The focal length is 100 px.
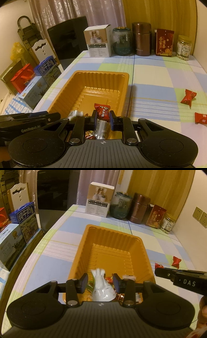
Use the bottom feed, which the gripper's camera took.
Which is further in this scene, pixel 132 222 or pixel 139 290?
pixel 132 222

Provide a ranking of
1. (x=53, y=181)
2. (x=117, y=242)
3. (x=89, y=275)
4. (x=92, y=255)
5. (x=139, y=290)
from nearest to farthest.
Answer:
(x=139, y=290) → (x=89, y=275) → (x=92, y=255) → (x=117, y=242) → (x=53, y=181)

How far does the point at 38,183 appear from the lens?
20.69 inches

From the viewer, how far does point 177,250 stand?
0.491 metres

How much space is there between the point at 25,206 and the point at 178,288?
3.479ft

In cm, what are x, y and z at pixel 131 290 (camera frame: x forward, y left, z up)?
(7.7, -2.7, -3.4)

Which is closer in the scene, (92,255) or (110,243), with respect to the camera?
(92,255)

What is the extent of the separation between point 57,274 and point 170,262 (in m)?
0.488

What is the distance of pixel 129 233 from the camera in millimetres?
495

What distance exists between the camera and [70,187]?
60.4cm

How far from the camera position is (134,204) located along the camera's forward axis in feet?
1.741

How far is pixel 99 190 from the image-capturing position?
44.3 centimetres

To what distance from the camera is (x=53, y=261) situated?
0.904 feet

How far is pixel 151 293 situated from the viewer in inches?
2.59

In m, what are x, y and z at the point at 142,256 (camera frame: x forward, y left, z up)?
(0.300, -0.139, -0.017)

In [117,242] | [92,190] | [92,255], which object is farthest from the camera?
[92,190]

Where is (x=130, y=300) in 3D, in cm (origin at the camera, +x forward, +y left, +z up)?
(6.2, -2.2, -3.6)

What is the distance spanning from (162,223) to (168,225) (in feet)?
0.191

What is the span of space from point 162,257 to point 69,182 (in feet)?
2.579

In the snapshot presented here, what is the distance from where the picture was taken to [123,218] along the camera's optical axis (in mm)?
581

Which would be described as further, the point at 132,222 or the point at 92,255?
the point at 132,222

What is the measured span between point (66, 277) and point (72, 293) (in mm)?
196

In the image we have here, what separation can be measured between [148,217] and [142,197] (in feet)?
0.498
